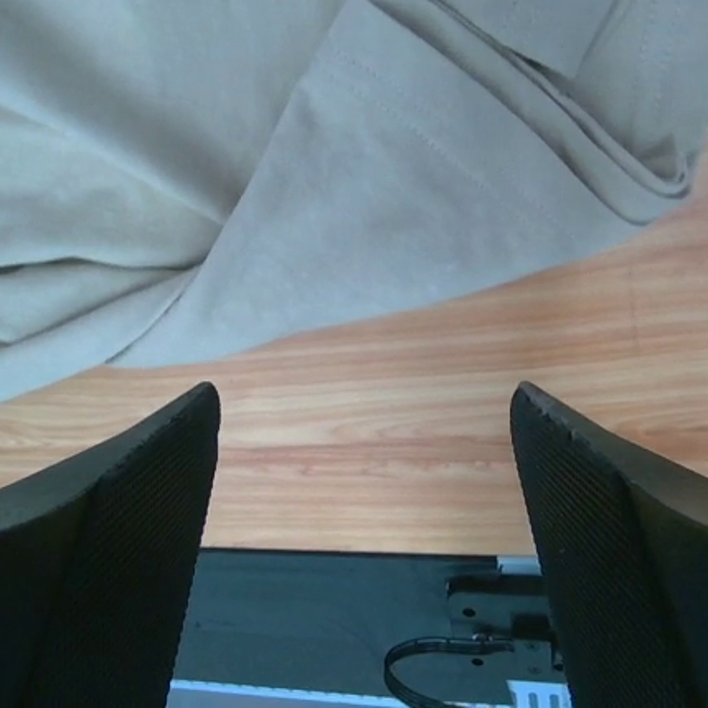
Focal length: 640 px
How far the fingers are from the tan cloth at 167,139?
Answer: About 12.2 cm.
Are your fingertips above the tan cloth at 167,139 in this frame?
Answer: No.
